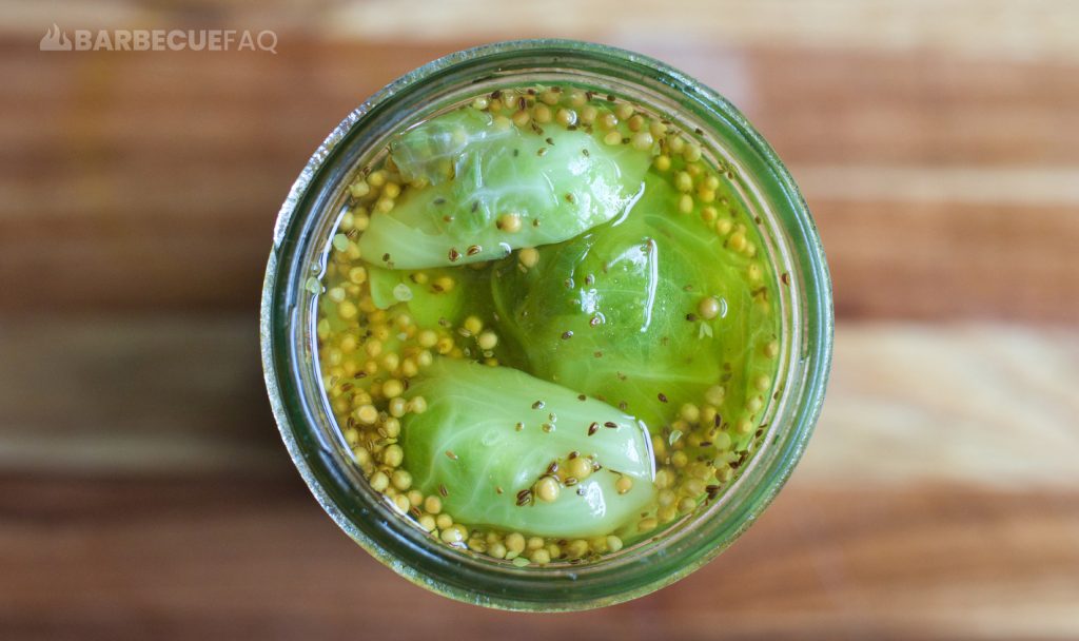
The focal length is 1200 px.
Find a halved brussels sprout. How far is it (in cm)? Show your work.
Pixel: (497, 189)
Opposite edges: (372, 217), (648, 161)
Apparent size = √((648 - 372)² + (217 - 161)²) = 282 px
Real size ≈ 3.9 cm
Distance from the camera = focal length × real size / apparent size = 1200 × 3.9 / 282 = 16.6 cm
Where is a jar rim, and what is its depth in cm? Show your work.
Pixel: (437, 561)
Opposite edges: (281, 427), (821, 255)
Apparent size = √((821 - 281)² + (427 - 255)²) = 567 px
Real size ≈ 7.9 cm
Distance from the camera = focal length × real size / apparent size = 1200 × 7.9 / 567 = 16.7 cm
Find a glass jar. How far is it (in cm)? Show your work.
Pixel: (313, 247)
Opposite edges: (270, 390), (822, 260)
Apparent size = √((822 - 270)² + (390 - 260)²) = 567 px
Real size ≈ 8.0 cm
Distance from the camera = focal length × real size / apparent size = 1200 × 8.0 / 567 = 16.9 cm
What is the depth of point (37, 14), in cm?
20.2
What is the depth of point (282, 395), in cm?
16.7
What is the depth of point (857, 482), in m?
0.203
